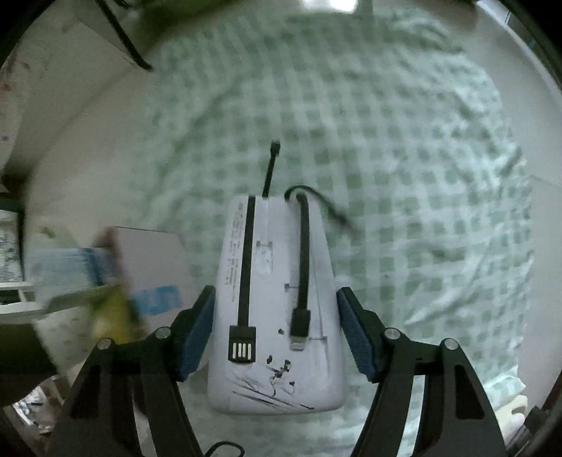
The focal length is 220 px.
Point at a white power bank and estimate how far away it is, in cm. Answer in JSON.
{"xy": [276, 309], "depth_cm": 10.0}
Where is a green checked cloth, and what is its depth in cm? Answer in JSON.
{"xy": [404, 169], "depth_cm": 17.4}
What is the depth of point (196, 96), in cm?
23.0
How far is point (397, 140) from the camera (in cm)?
17.7
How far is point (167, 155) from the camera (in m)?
0.233
